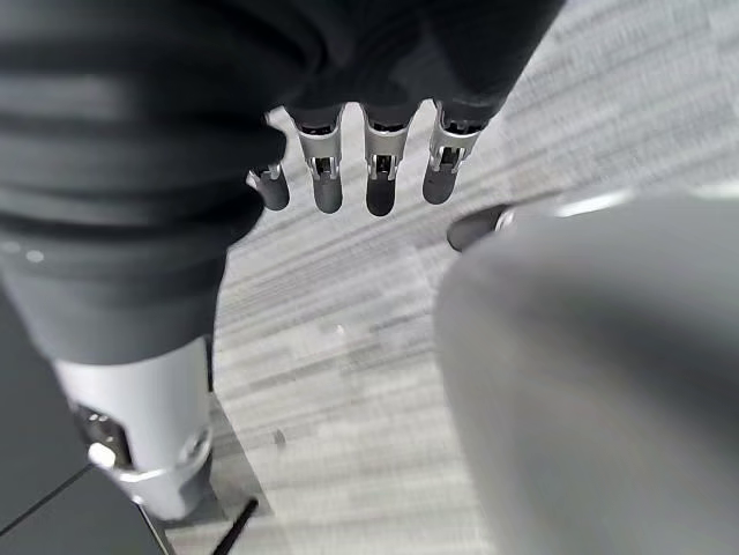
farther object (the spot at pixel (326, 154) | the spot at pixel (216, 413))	the spot at pixel (216, 413)
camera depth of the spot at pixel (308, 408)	76 centimeters
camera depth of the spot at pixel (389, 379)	69 centimeters
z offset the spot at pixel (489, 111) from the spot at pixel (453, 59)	4 centimeters
